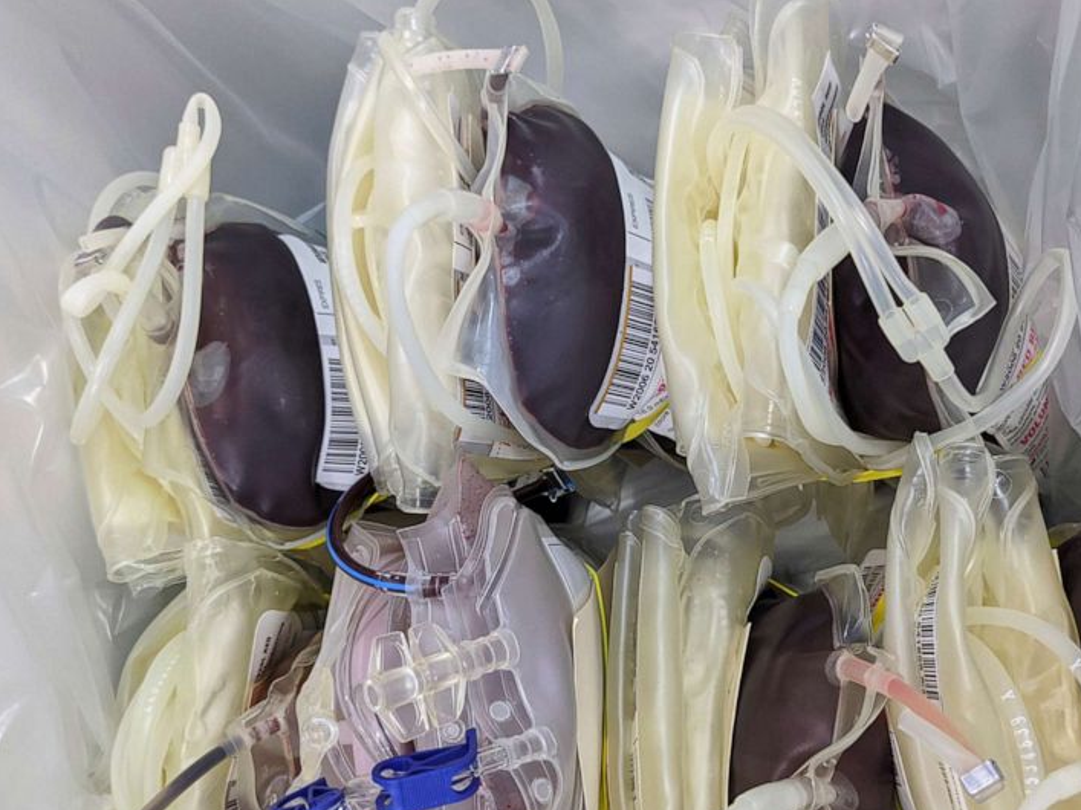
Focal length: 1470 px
Operator: What depth would a depth sensor at the camera report for the white label located at [262, 671], in m?
Robot: That's 0.483 m.
Operator: What depth would a depth sensor at the camera report for the transparent fluid bag located at [485, 254], in m?
Robot: That's 0.414 m.
Operator: What depth would a depth sensor at the camera report for the plastic connector located at [430, 677], in m?
Robot: That's 0.401 m.
Operator: What depth would a depth sensor at the camera report for the blue clamp located at [427, 778], in m?
Robot: That's 0.387 m.
Operator: What depth would a depth sensor at the camera report for pixel [14, 98], in m?
Robot: That's 0.486 m.
